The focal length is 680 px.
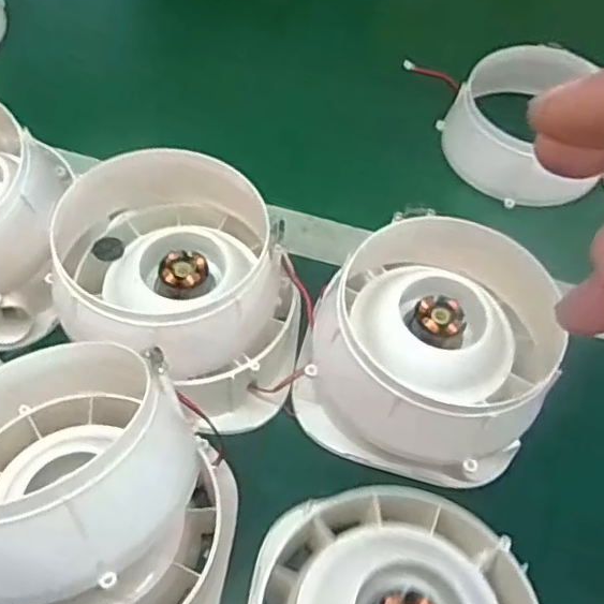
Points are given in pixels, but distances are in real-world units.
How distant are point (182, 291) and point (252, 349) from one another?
5.1 centimetres

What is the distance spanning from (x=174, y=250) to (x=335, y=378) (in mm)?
117

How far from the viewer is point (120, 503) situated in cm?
27.0

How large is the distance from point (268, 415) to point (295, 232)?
0.148 m

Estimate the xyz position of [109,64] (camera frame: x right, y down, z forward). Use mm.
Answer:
(-322, -392, 1135)

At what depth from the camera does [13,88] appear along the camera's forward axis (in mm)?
1071

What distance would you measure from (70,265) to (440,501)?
244mm

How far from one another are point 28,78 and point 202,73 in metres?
0.280

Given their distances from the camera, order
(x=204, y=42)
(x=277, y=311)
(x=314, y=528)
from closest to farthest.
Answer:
1. (x=314, y=528)
2. (x=277, y=311)
3. (x=204, y=42)

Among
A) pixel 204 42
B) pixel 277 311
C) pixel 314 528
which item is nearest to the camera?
pixel 314 528

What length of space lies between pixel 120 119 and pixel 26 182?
881mm

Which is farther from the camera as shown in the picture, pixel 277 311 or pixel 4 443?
pixel 277 311

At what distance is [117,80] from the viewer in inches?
45.49

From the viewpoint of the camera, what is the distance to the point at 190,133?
1.198 meters

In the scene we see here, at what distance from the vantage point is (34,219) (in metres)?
0.373

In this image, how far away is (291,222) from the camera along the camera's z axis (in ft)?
1.590

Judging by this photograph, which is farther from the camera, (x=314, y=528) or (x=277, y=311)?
(x=277, y=311)

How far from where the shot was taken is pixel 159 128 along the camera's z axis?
121.0cm

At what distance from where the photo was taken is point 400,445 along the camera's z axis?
376 mm

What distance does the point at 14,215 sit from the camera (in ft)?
1.184

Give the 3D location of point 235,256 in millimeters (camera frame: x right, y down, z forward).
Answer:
(-38, -25, 381)

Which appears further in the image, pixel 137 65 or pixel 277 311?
pixel 137 65

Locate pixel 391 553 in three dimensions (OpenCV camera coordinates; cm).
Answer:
(4.0, 11.5, 30.4)
